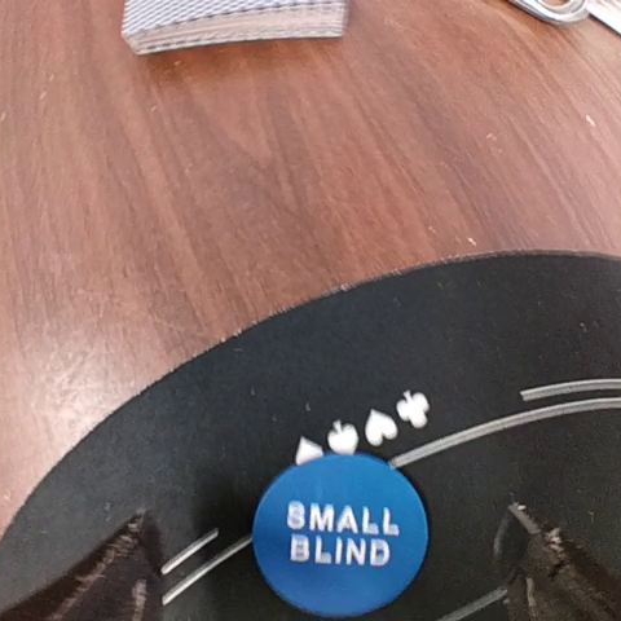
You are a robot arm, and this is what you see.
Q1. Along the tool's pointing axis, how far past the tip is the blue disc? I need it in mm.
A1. 14

